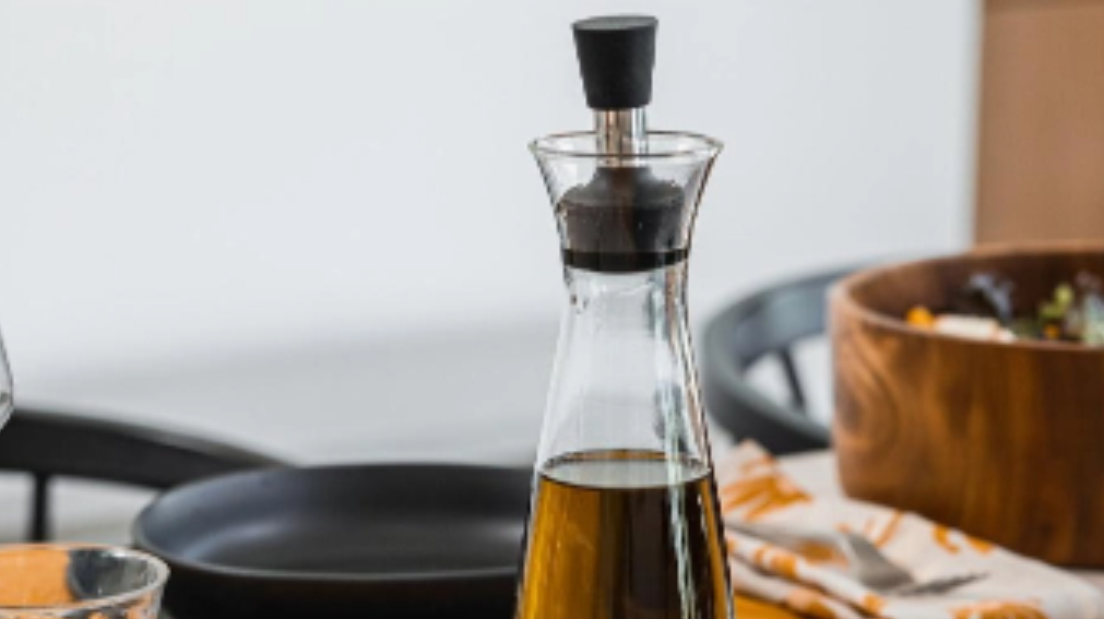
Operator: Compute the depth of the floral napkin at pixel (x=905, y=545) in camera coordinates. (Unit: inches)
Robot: 56.2 in
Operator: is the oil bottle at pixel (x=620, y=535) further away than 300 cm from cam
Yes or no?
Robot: no
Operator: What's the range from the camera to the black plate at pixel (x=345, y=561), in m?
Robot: 1.401 m
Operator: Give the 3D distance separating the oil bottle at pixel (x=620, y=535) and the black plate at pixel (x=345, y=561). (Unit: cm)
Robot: 31.3 cm
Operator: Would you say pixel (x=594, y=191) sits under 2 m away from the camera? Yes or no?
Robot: yes
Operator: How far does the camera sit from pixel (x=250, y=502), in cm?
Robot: 141.9 cm
